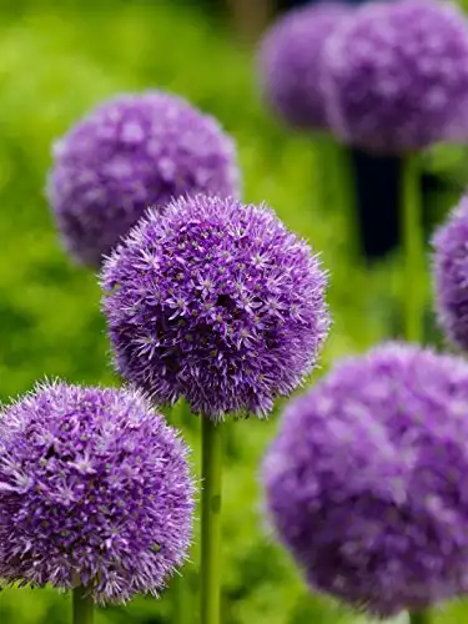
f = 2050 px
**Would you mind estimating how wide the purple flower ball at (x=215, y=306) is (m)? Just the number.**
0.11

**How far are the thick green stem at (x=412, y=250) and the purple flower ball at (x=215, y=306) from each other (m)? Just the number.**
0.46

**i need the depth for the thick green stem at (x=412, y=250)
(Unit: m) Just the number.**
1.37

